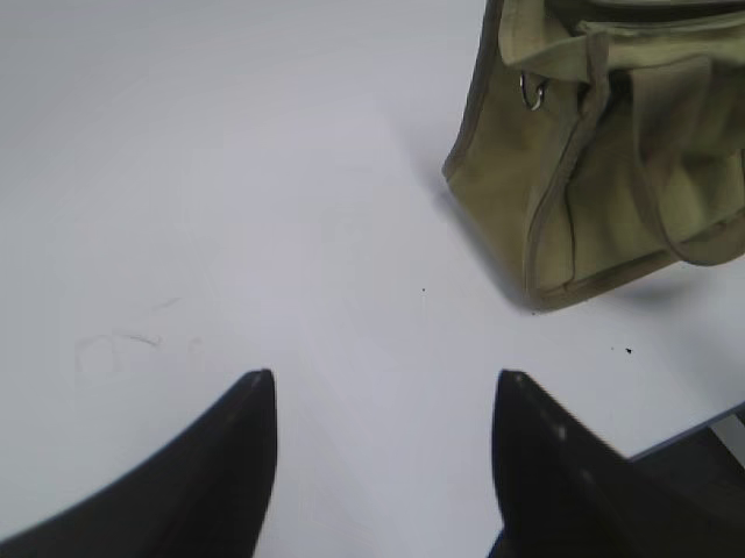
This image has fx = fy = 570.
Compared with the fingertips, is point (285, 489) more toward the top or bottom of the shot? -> Point (285, 489) is closer to the bottom edge than the fingertips.
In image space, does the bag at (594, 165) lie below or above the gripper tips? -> The bag at (594, 165) appears above the gripper tips in the image.
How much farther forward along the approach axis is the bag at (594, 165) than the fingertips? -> Only counting the approach direction, the bag at (594, 165) is forward of the fingertip plane by 242 millimetres.
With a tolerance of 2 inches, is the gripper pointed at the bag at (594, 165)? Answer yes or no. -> no
